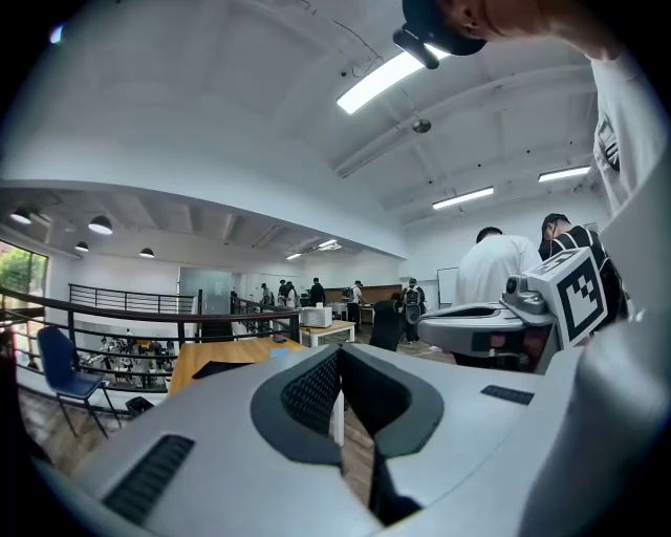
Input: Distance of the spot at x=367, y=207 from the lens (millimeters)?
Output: Looks like 3300 millimeters.
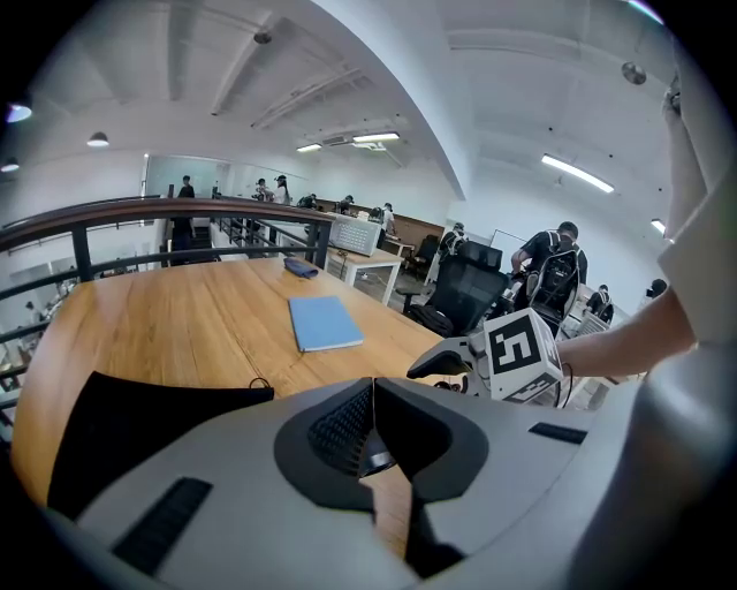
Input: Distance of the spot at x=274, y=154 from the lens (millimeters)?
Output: Looks like 4164 millimeters.
